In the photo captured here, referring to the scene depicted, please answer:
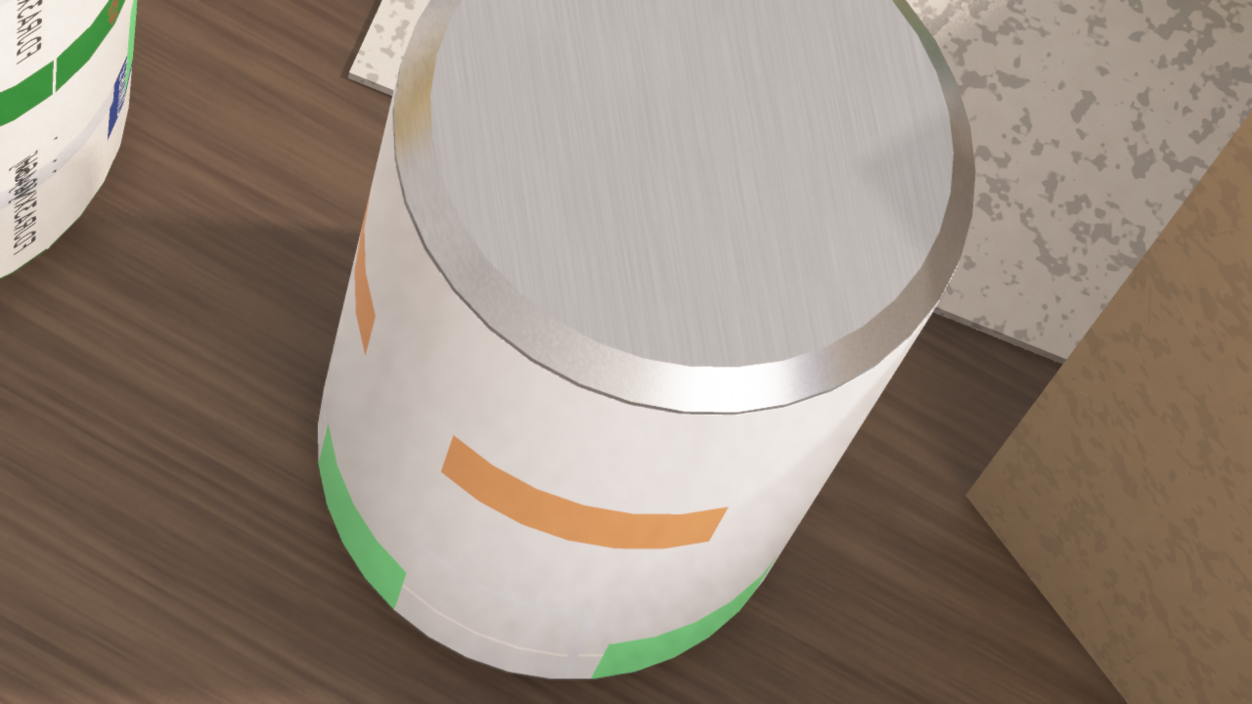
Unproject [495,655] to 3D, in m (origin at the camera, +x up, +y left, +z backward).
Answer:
(-0.045, 0.019, -0.467)

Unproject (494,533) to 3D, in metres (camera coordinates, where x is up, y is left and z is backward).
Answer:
(-0.024, 0.018, -0.429)

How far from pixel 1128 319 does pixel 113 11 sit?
14.7cm

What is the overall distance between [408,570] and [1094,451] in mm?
100

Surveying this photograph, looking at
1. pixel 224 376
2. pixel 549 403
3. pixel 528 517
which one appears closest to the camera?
pixel 549 403

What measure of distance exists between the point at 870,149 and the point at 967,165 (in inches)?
0.54

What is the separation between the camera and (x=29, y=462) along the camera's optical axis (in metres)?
0.477

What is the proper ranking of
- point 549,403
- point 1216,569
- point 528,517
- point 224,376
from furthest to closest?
point 224,376 → point 1216,569 → point 528,517 → point 549,403

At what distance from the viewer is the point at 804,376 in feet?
1.262

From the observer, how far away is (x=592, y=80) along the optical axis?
15.51 inches

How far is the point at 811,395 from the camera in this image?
38.6 centimetres

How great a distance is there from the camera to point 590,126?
391 millimetres

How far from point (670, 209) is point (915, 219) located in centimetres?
3.1

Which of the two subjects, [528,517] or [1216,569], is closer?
[528,517]

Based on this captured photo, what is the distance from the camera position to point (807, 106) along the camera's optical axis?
0.398 m

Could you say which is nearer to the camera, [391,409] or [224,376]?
[391,409]

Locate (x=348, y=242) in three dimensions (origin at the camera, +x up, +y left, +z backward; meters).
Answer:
(0.017, 0.044, -0.502)

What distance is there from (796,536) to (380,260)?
11.2cm

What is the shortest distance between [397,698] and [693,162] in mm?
118

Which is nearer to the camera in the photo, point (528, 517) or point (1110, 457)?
point (528, 517)

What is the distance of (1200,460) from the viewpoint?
437mm

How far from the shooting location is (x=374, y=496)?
451mm

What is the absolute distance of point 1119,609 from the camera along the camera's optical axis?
47.8cm
